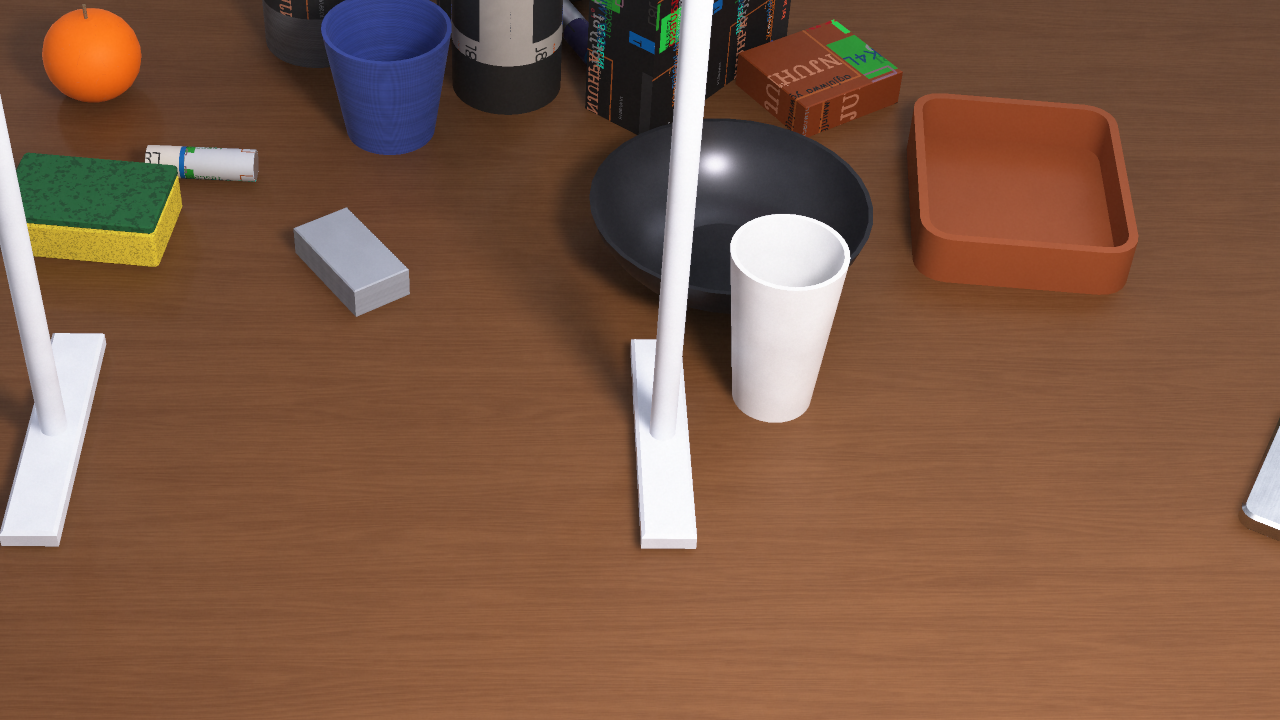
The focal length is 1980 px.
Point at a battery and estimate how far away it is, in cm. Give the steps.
Pixel: (207, 162)
Opposite edges: (145, 160), (258, 165)
Span in the image = √((258 − 145)² + (165 − 160)²) = 113 px
Actual span ≈ 7.3 cm
Depth = focal length × actual span / span in the image = 1980 × 7.3 / 113 = 127.9 cm
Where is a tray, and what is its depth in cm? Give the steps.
Pixel: (1019, 194)
Opposite edges: (909, 185), (1131, 202)
Span in the image = √((1131 − 909)² + (202 − 185)²) = 223 px
Actual span ≈ 14.2 cm
Depth = focal length × actual span / span in the image = 1980 × 14.2 / 223 = 126.1 cm
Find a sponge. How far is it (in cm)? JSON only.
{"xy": [98, 208], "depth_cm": 121.4}
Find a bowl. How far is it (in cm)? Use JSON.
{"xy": [726, 199], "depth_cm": 129.1}
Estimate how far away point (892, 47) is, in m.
1.449
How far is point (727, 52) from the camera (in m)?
1.381
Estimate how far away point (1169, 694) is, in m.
1.021
